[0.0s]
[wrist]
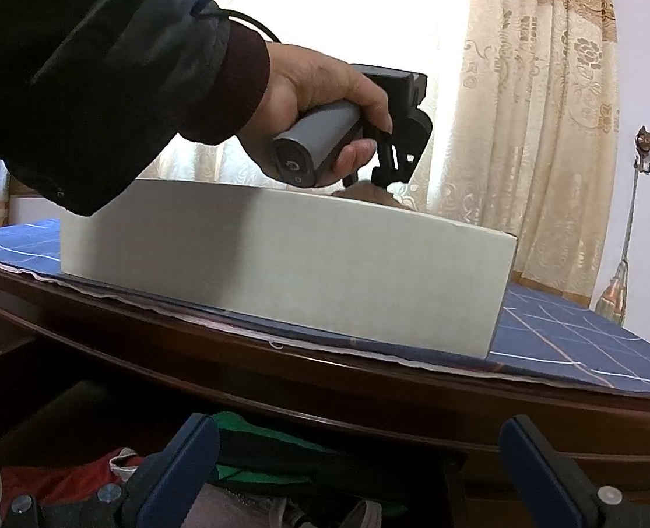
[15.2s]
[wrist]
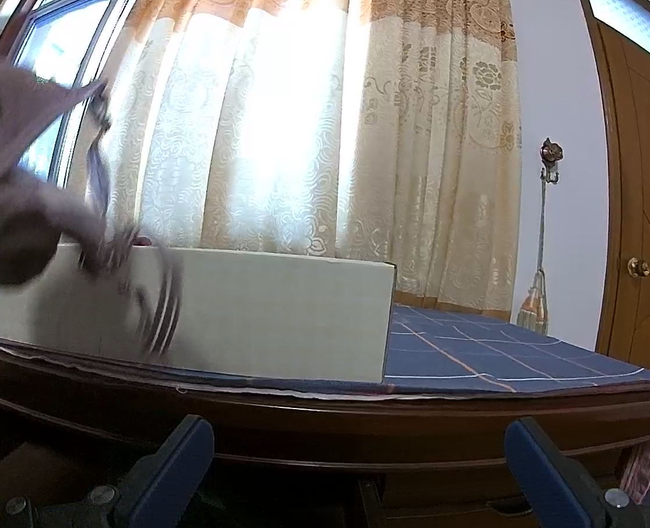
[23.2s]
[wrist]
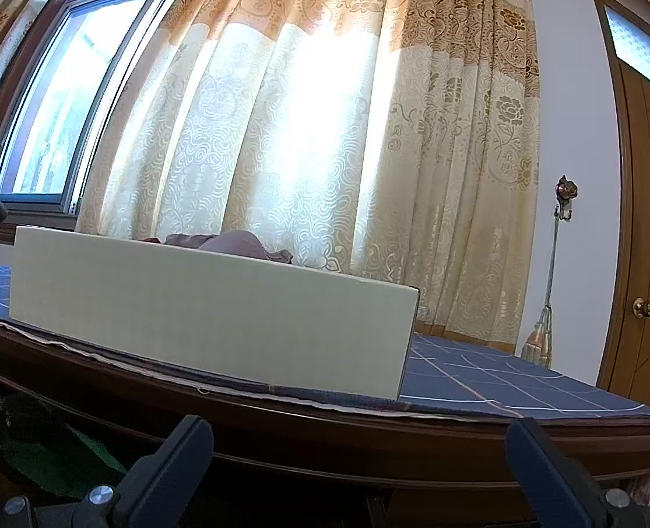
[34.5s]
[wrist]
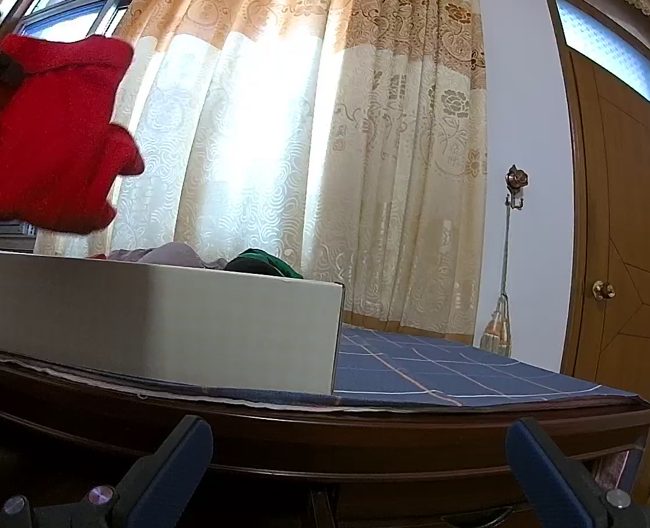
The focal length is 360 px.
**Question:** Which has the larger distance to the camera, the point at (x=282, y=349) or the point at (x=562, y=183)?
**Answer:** the point at (x=562, y=183)

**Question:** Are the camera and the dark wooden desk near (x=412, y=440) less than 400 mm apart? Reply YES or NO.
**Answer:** YES

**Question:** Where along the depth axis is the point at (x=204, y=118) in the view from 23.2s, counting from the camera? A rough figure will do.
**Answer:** 782 mm

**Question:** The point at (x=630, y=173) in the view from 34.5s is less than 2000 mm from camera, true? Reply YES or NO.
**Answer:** YES

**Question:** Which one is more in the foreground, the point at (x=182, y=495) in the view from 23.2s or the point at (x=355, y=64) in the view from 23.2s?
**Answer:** the point at (x=182, y=495) in the view from 23.2s

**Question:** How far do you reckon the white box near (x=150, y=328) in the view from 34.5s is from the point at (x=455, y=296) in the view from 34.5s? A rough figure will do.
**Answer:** 735 mm

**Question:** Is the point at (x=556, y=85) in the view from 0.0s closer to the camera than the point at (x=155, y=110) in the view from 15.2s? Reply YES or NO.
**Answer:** YES

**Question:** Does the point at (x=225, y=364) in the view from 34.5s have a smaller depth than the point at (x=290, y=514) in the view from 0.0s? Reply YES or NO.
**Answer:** NO

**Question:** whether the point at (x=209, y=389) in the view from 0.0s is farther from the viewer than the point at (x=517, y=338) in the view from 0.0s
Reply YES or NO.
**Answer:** NO

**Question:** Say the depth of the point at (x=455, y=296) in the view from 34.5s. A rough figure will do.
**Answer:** 823 mm

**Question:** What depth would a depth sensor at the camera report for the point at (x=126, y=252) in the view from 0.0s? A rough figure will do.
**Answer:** 250 mm

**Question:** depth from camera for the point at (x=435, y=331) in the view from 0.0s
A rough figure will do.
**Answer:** 220 mm

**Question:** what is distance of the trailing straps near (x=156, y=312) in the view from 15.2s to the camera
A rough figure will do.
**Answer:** 233 mm

